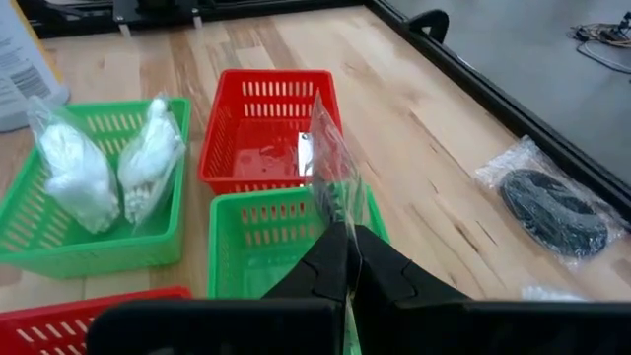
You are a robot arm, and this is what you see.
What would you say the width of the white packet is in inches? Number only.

1.8

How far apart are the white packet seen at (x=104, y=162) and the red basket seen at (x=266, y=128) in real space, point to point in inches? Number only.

6.3

